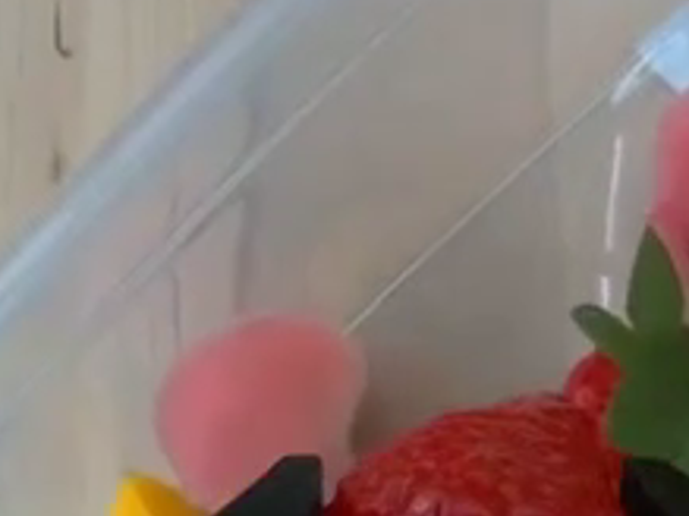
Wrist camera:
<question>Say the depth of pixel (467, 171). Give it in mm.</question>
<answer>168</answer>
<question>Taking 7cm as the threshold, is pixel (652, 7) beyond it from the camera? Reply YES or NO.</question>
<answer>YES</answer>
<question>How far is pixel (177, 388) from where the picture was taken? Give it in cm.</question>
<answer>15.0</answer>
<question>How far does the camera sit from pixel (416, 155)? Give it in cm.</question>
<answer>17.2</answer>
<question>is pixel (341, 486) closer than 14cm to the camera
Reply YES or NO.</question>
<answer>YES</answer>
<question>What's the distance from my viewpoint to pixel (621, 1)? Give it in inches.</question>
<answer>6.5</answer>
